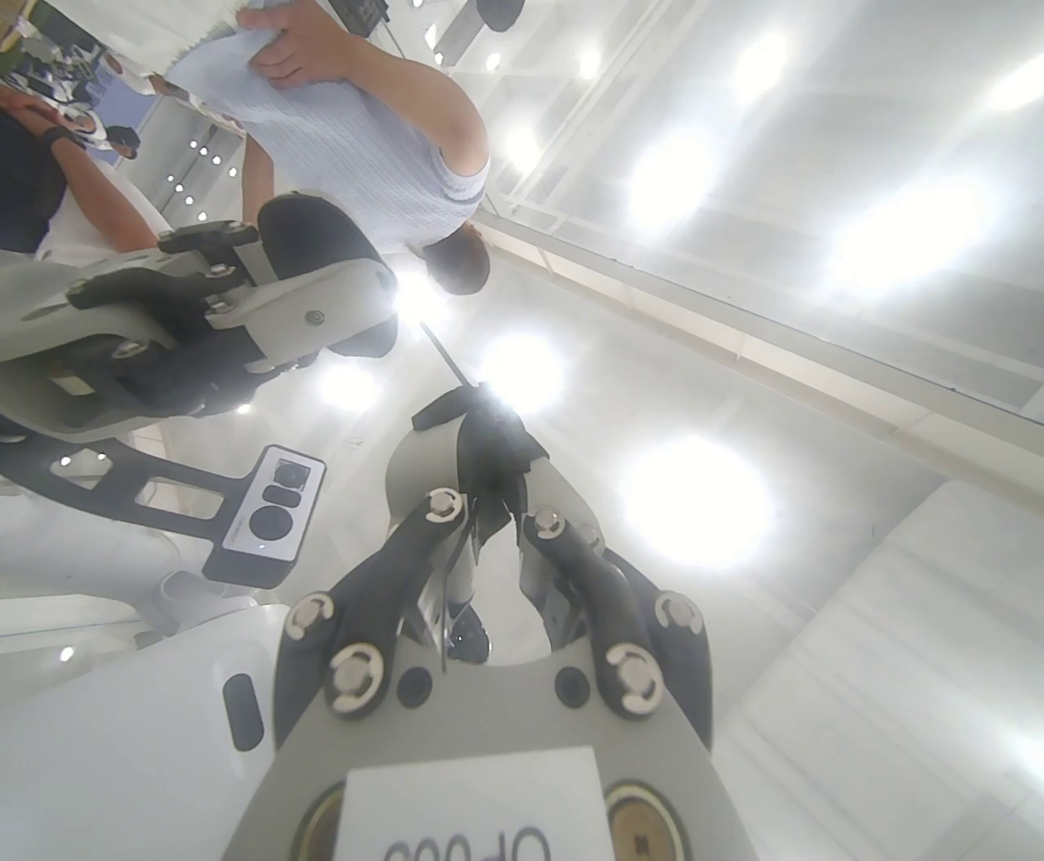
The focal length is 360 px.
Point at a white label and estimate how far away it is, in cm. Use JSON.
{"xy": [538, 805], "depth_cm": 4.9}
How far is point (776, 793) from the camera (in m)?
3.622
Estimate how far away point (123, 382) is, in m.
0.099
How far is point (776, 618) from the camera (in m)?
4.205
